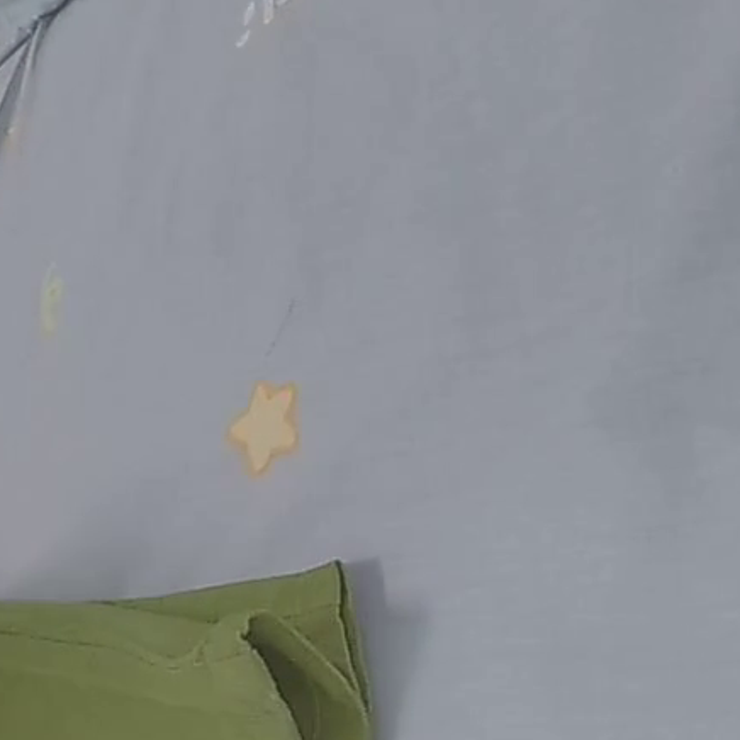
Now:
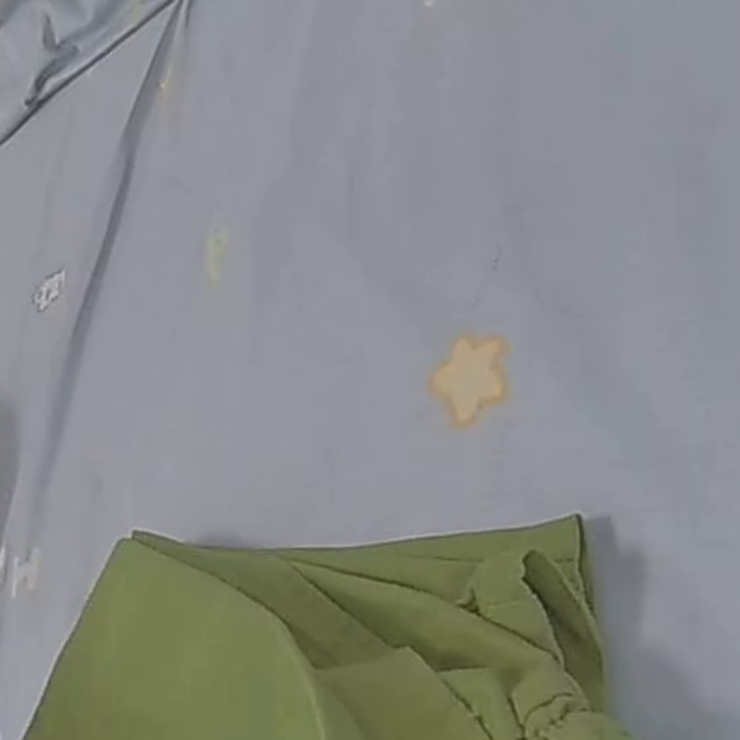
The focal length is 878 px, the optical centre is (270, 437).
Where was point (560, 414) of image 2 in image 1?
[347, 457]
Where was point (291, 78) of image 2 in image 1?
[120, 123]
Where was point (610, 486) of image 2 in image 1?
[384, 530]
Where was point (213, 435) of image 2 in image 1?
[46, 486]
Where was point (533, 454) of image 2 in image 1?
[323, 498]
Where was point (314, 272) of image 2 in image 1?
[135, 319]
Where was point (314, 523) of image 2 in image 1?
[134, 573]
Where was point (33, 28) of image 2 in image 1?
out of view
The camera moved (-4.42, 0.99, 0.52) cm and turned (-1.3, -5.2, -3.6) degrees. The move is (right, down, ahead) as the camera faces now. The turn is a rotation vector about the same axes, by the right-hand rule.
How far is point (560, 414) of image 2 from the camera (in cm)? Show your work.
Same point in image 1: (347, 457)
Lens distortion: too large to triangulate
Depth by eye ≈ 28.1 cm
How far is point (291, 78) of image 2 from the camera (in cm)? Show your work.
Same point in image 1: (120, 123)
Lens distortion: too large to triangulate
Depth by eye ≈ 50.4 cm
